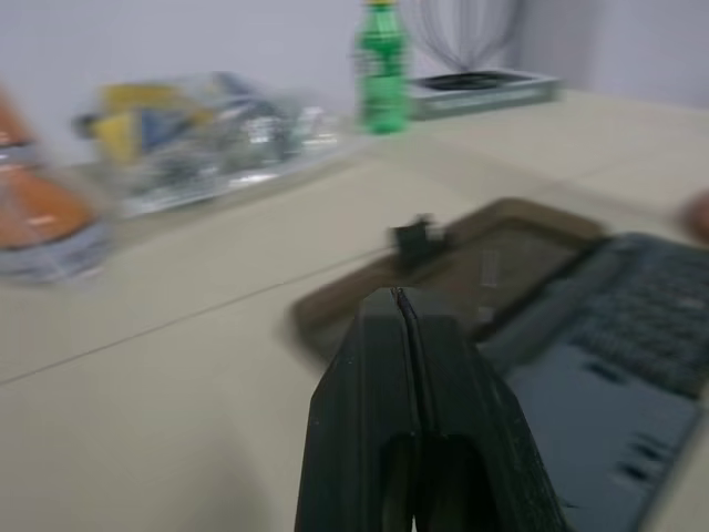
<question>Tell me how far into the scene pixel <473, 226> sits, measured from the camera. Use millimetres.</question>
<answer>313 millimetres</answer>
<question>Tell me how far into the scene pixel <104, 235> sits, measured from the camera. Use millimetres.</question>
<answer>312 millimetres</answer>
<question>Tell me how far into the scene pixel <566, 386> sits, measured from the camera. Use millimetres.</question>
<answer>175 millimetres</answer>
